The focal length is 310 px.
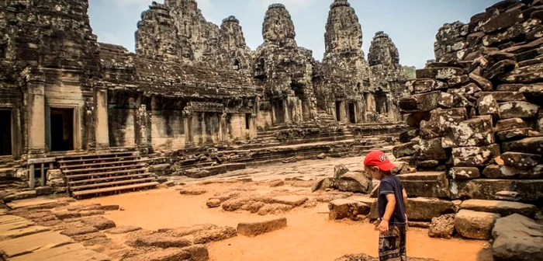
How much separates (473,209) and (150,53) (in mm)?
24444

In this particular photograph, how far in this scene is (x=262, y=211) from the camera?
246 inches

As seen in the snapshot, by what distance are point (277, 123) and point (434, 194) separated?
19.3 m

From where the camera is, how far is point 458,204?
14.9 feet

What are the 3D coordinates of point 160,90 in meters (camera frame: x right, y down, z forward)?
(-5.82, -2.09, 16.27)

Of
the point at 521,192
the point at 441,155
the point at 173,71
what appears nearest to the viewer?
the point at 521,192

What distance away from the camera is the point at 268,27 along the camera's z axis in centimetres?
2762

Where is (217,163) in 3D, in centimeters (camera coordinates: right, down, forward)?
(-288, 176, 1662)

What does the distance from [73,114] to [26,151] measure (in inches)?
82.0

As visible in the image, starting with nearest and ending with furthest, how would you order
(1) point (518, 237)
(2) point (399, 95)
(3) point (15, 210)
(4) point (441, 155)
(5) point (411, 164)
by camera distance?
(1) point (518, 237), (4) point (441, 155), (5) point (411, 164), (3) point (15, 210), (2) point (399, 95)

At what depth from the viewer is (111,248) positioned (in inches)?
174

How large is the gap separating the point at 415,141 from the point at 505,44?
284cm

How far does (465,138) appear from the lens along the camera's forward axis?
4.83 metres

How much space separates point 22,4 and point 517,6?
52.0 ft

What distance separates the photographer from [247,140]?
810 inches

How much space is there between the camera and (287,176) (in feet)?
39.2

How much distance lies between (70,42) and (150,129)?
5.21 m

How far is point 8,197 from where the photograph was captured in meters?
8.95

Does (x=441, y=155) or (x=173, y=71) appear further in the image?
(x=173, y=71)

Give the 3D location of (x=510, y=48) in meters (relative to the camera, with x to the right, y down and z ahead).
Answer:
(4.64, -1.59, 6.04)

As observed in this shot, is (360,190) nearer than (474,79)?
No

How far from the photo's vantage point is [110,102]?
14188 millimetres
